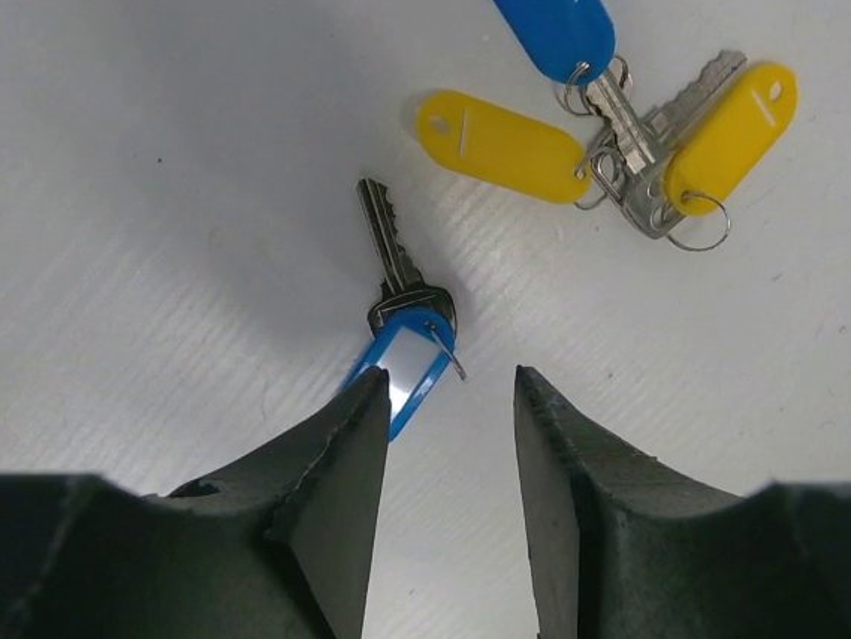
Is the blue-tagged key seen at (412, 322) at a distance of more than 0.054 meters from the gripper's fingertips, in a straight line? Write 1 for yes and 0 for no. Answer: 0
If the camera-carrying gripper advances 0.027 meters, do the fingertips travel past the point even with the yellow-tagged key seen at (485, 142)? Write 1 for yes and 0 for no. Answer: 0
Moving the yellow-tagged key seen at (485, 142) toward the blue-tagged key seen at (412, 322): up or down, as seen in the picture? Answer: Down.
